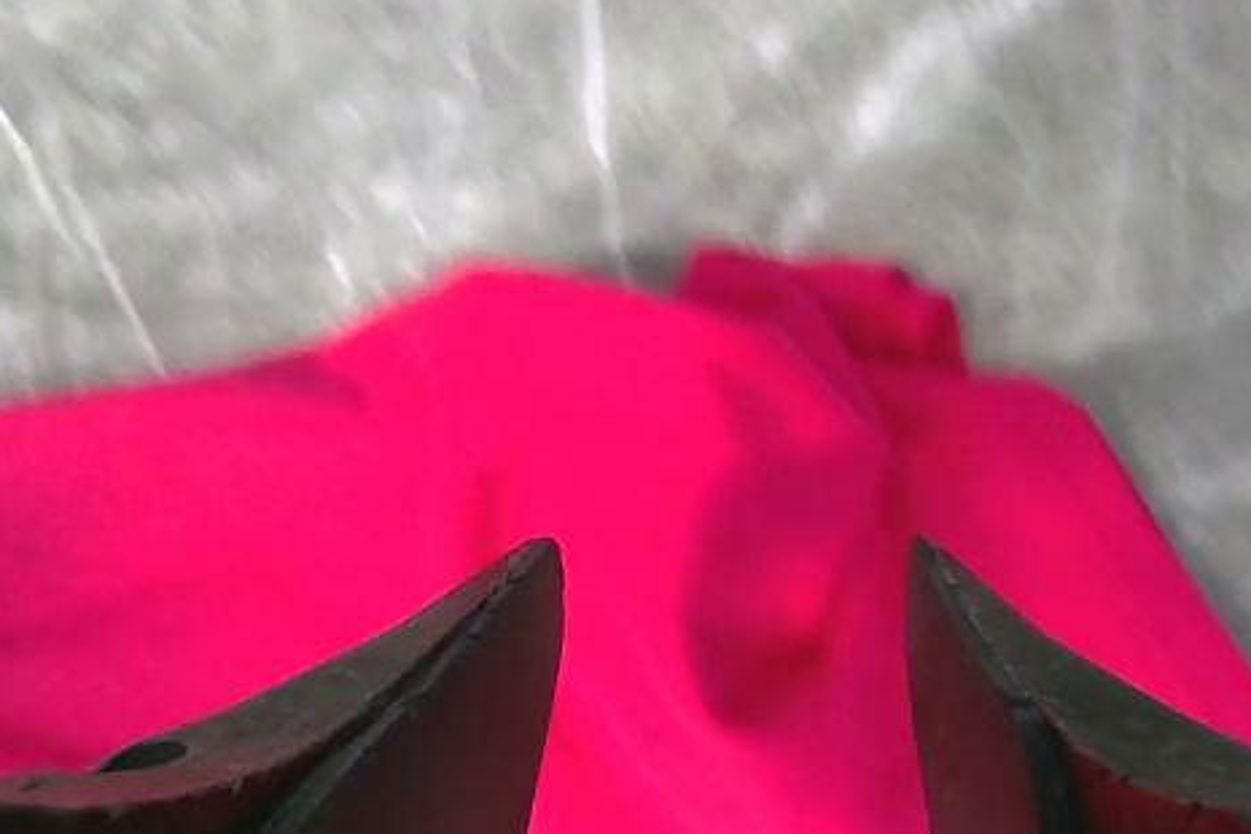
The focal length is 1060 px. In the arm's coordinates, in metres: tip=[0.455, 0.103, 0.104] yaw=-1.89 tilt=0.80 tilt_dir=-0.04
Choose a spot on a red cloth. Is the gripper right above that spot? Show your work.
Red cloth: pixel (114, 563)
Where the gripper would land: (827, 501)
Gap right in the picture ≈ -0.186 m
Gap up in the picture ≈ -0.026 m
Picture right, in the arm's axes = (cos(yaw), sin(yaw)) = (cos(-1.89), sin(-1.89)) = (-0.314, -0.949)
Picture up, in the arm's axes = (-sin(yaw), cos(yaw)) = (0.949, -0.314)
Move = gap right × picture right + gap up × picture up = -0.186 × (-0.314, -0.949) + (-0.026) × (0.949, -0.314) = (0.034, 0.185) m
Goal = tip + move = (0.455, 0.103) + (0.034, 0.185) = (0.489, 0.288) m
Length of the move = √(0.034² + 0.185²) = 0.188 m
Lined up (within 0.02 m)? 0.188 ≥ 0.02, so no
